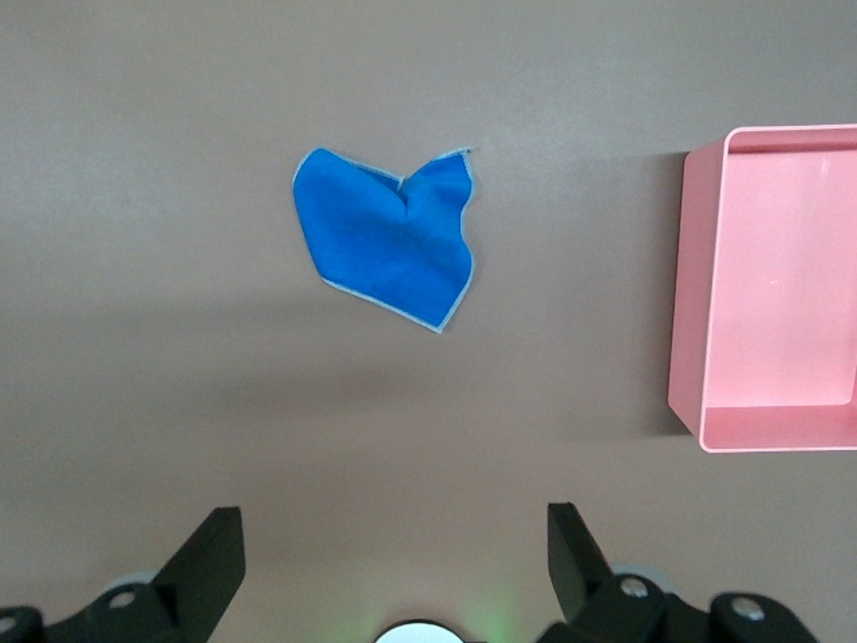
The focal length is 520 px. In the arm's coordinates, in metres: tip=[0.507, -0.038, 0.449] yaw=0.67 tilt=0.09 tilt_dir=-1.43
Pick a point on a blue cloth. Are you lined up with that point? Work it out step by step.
Blue cloth: pixel (384, 233)
Where the gripper would land: (436, 299)
Error right in the picture ≈ -0.054 m
Error up in the picture ≈ 0.077 m
Picture right, in the arm's axes = (cos(yaw), sin(yaw)) = (cos(0.67), sin(0.67)) = (0.784, 0.621)
Picture up, in the arm's axes = (-sin(yaw), cos(yaw)) = (-0.621, 0.784)
Move = error right * picture right + error up * picture up = -0.054 * (0.784, 0.621) + 0.077 * (-0.621, 0.784) = (-0.090, 0.027) m
New position = tip + move = (0.507, -0.038) + (-0.090, 0.027) = (0.417, -0.011) m
Length of the move = sqrt((-0.090)^2 + 0.027^2) = 0.094 m
Lined up (within 0.02 m)? 0.094 >= 0.02, so no
